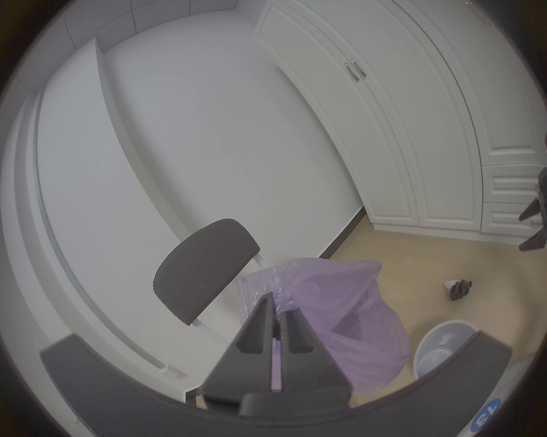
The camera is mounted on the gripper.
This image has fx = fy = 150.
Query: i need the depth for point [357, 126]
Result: 68.3 cm.
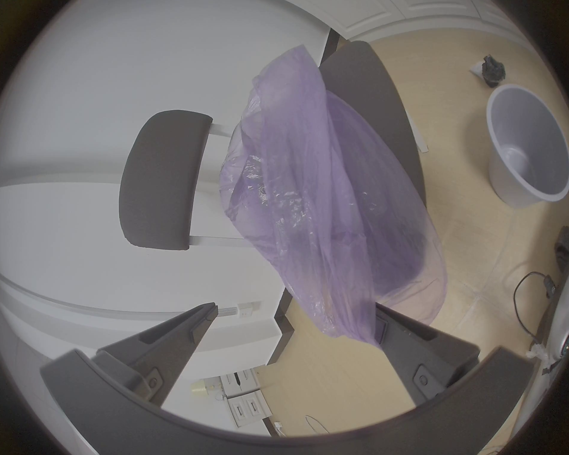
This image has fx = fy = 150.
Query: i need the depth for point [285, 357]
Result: 96.5 cm.
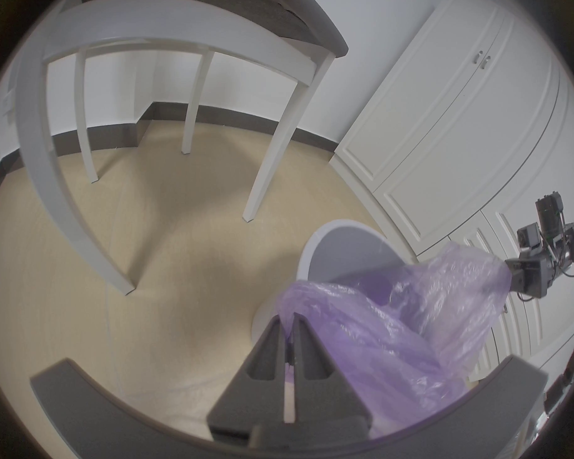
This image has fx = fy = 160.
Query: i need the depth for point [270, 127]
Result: 89.8 cm.
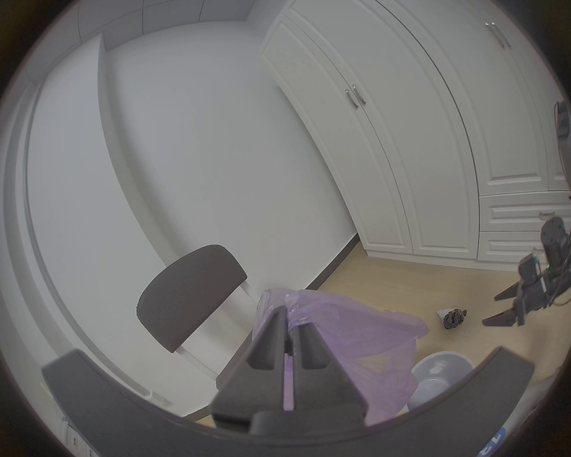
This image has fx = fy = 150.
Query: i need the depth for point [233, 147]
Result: 87.7 cm.
